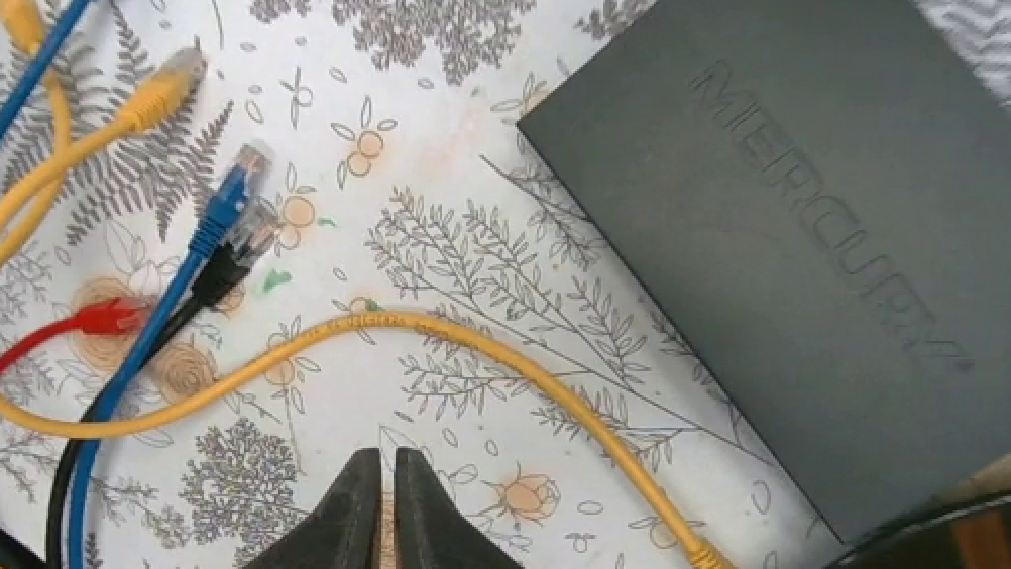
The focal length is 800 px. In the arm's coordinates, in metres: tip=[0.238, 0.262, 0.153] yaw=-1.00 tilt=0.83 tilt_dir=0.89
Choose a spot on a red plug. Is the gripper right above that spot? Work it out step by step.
Red plug: at (118, 315)
Going straight down, the gripper lands at: (516, 388)
Offset right in the picture ≈ -0.154 m
Offset up in the picture ≈ 0.024 m
Picture right, in the arm's axes = (cos(yaw), sin(yaw)) = (cos(-1.00), sin(-1.00)) = (0.540, -0.841)
Picture up, in the arm's axes = (-sin(yaw), cos(yaw)) = (0.841, 0.540)
Move = offset right × picture right + offset up × picture up = -0.154 × (0.540, -0.841) + 0.024 × (0.841, 0.540) = (-0.063, 0.142) m
New position = tip + move = (0.238, 0.262) + (-0.063, 0.142) = (0.175, 0.404) m
Length of the move = √((-0.063)² + 0.142²) = 0.155 m
Lined up (within 0.02 m)? 0.155 ≥ 0.02, so no
